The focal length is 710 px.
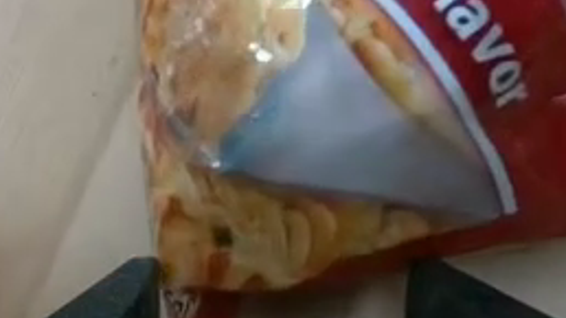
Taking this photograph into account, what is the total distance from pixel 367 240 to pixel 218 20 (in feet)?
0.12

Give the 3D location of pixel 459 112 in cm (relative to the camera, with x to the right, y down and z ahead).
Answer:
(2.1, -0.6, 8.8)

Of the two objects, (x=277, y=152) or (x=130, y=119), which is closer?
(x=277, y=152)

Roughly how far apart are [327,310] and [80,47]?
0.239 feet

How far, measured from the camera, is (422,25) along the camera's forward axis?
87mm

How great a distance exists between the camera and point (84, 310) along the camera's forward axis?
0.08 metres

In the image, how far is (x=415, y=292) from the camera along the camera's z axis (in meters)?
0.10

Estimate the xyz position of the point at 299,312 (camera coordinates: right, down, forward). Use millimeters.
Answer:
(3, 26, 121)

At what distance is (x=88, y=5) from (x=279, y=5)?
69 millimetres

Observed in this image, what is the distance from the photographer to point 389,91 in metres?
0.09

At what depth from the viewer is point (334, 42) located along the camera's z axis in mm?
90

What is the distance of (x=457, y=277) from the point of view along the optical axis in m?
0.10

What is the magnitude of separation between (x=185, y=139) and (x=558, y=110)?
0.157 ft

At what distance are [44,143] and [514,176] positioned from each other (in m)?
0.09

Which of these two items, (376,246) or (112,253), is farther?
(112,253)

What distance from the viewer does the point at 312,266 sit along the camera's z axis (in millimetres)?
101

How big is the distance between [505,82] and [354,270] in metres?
0.04

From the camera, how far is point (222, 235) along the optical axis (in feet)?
0.33

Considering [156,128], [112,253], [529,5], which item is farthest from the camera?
[112,253]

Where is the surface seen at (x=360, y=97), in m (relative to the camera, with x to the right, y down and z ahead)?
(0.009, -0.008, 0.089)

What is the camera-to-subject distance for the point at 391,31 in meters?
0.09

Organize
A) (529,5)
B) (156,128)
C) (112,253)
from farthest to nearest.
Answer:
(112,253)
(156,128)
(529,5)

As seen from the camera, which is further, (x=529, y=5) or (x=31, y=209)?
(x=31, y=209)
